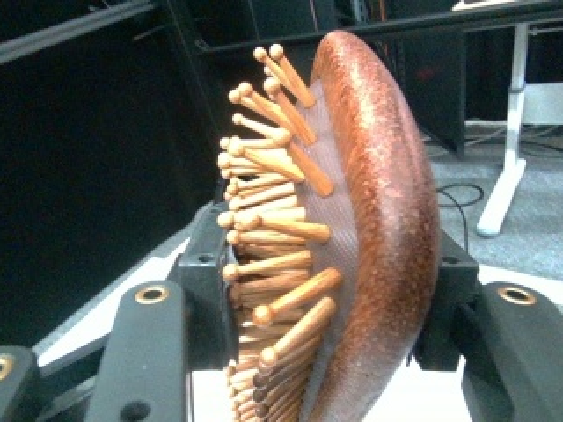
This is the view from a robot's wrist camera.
Not the pixel distance, the real one: how far is point (507, 183) from point (426, 384)? 1.368 metres
What's the depth of point (236, 69) in this frame? 1.383 metres
Depth check: which is nearer the camera, point (58, 315) or point (25, 74)? point (25, 74)
Checking: how far is point (509, 224) from my camera right now? 1.368 metres
How far away does point (4, 305) sit from the point where this was shot? 1.059 metres
the depth at point (426, 384)? 0.373 metres
What depth does the camera see point (507, 183) at? 1.495 metres
